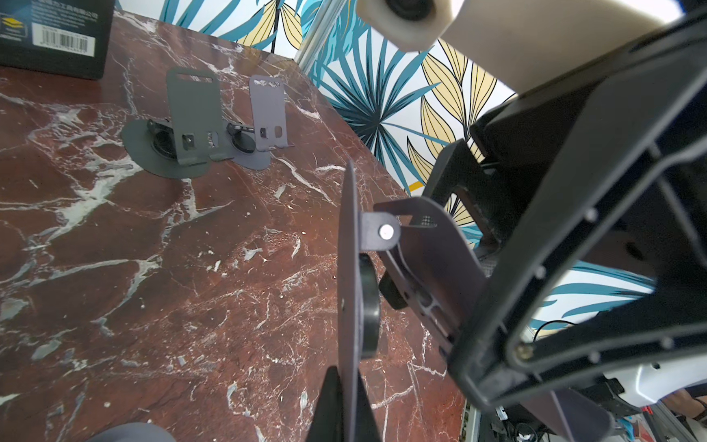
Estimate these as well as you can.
the paler lilac stand seen at (267, 113) depth value - 0.34 meters.
nearer to lens (the spot at pixel (96, 370) / the spot at pixel (286, 69)) - The spot at pixel (96, 370).
the dark grey stand seen at (192, 118) depth from viewpoint - 0.26 meters.
dist the dark grey stand seen at (192, 118) to the spot at pixel (96, 370) - 0.21 meters.
camera-to-spot at pixel (124, 394) distance - 0.17 meters.
the spot at pixel (100, 249) depth estimate - 0.20 meters.
the spot at pixel (247, 387) depth value - 0.22 meters.
